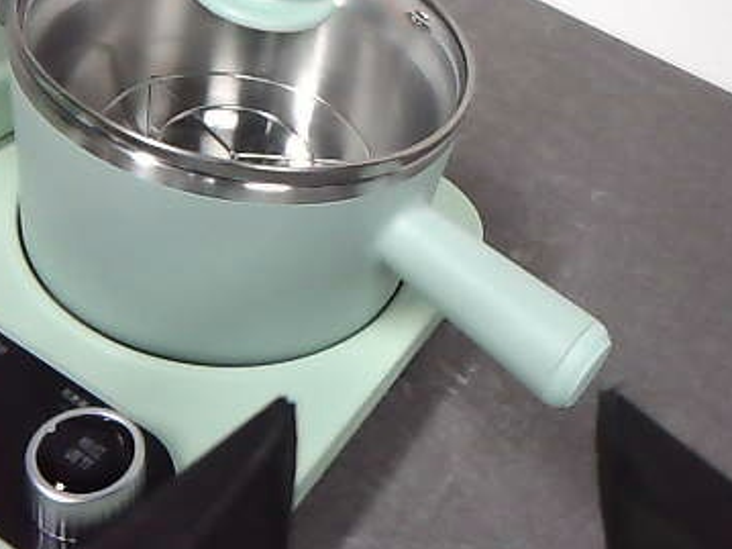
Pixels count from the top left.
Looking at this frame, how far are the fingertips from the small steamer at (186,250)? Tell me briefly.
Approximately 184 mm.
